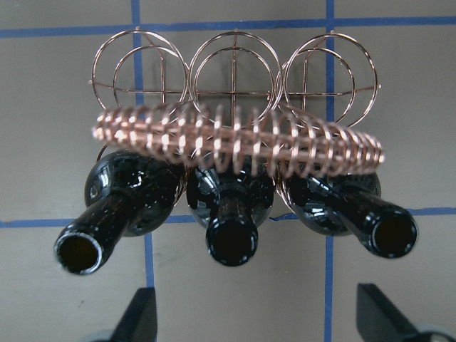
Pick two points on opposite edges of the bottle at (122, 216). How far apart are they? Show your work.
True size ≈ 5.8 cm
Opposite edges: (85, 198), (151, 231)
Size in pixels = √((151 − 85)² + (231 − 198)²) = 74 px
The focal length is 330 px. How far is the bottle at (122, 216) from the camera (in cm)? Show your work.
Distance from the camera = focal length × true size ÷ size in pixels = 330 × 5.8 ÷ 74 = 25.9 cm
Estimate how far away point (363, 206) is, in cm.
19.4
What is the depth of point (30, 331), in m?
0.45
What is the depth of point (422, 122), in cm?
41.8
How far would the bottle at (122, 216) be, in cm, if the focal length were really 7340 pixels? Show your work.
Distance from the camera = focal length × true size ÷ size in pixels = 7340 × 5.8 ÷ 74 = 575.3 cm
